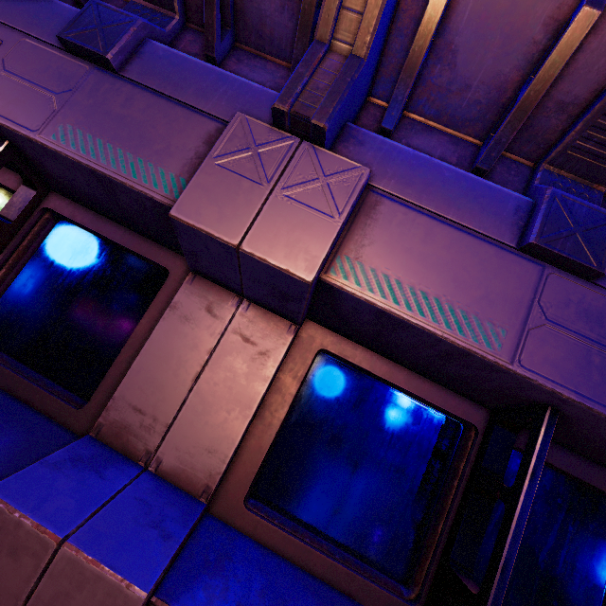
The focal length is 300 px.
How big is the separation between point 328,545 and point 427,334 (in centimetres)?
151

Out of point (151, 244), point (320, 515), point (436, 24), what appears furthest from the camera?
point (151, 244)

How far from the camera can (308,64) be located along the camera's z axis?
65.5 inches

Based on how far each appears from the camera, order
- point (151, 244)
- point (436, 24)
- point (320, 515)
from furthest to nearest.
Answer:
point (151, 244)
point (320, 515)
point (436, 24)

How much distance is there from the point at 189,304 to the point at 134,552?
133cm

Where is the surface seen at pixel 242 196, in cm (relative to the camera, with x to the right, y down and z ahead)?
(-33, -58, 166)

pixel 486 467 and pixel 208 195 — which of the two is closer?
pixel 208 195

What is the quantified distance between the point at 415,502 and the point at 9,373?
2929 mm

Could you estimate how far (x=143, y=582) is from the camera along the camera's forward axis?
50.6 inches

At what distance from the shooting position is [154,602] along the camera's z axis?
53.2 inches

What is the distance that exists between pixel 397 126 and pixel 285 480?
258cm

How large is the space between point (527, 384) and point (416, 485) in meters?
1.04

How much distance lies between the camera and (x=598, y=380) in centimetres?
157

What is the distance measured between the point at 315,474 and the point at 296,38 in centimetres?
286

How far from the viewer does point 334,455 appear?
7.02 feet

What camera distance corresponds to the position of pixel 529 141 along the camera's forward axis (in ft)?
6.37

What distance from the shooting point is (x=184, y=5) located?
2.22 meters

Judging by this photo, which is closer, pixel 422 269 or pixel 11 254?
pixel 422 269

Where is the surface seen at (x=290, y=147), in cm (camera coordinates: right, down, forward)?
(-7, -89, 173)

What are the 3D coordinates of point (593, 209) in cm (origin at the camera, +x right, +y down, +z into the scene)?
(160, -51, 167)

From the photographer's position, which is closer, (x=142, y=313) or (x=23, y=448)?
(x=23, y=448)

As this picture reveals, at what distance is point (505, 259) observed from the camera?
1.72 metres

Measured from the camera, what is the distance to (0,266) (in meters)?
2.31
